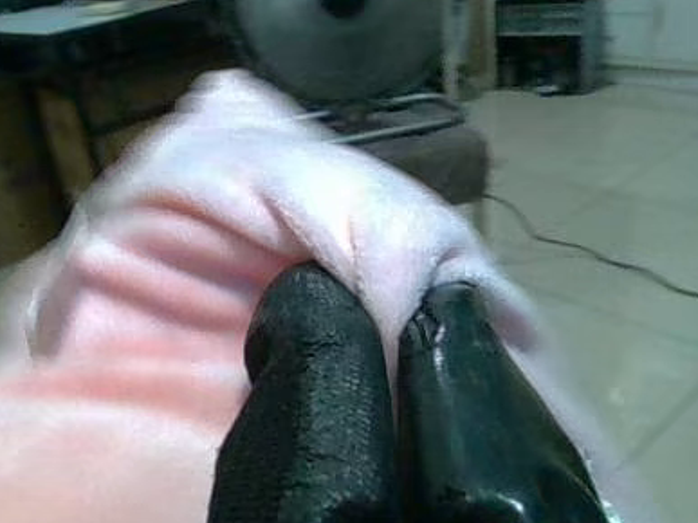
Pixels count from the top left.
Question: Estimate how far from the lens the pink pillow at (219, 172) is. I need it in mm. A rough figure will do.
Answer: 120 mm.

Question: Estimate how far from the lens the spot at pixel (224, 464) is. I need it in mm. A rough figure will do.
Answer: 70 mm.

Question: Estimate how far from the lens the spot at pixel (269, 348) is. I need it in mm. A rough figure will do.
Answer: 79 mm.

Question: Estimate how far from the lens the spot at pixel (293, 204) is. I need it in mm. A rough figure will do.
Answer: 102 mm.

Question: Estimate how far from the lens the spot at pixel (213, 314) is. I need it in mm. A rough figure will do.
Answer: 114 mm.

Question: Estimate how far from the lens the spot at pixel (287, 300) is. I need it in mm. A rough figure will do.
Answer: 84 mm.

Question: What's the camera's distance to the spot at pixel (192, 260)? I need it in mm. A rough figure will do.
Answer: 117 mm.

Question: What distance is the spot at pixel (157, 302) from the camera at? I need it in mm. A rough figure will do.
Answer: 118 mm.

